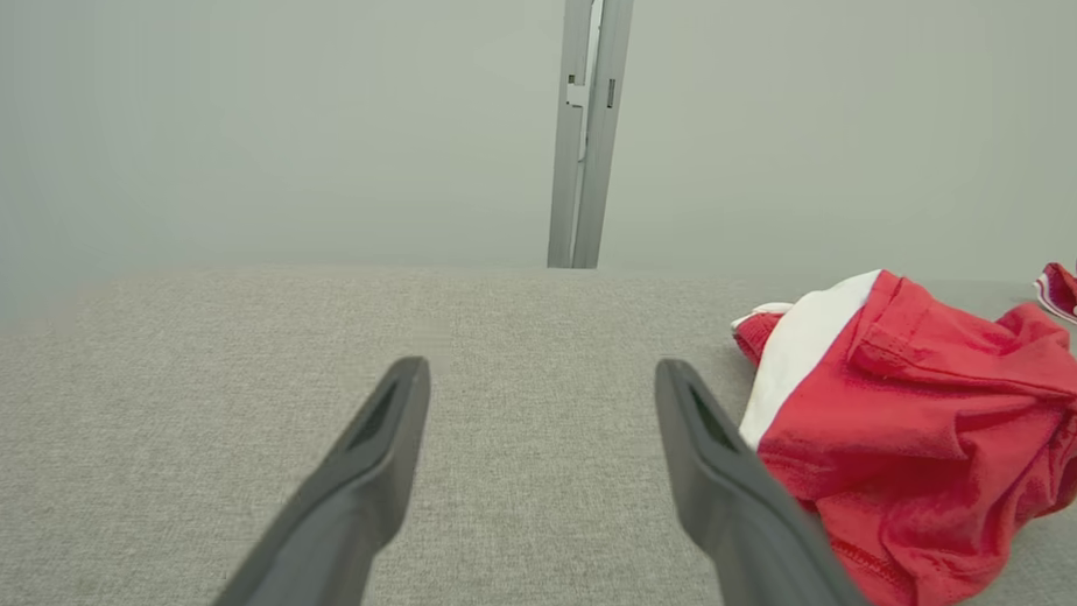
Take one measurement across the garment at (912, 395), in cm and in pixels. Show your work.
Real size ≈ 14.7 cm
Opposite edges: (829, 288), (1018, 530)
Size in the image = √((1018 − 829)² + (530 − 288)²) = 307 px
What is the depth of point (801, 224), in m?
0.848
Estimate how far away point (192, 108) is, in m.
0.702
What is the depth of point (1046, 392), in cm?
21.4
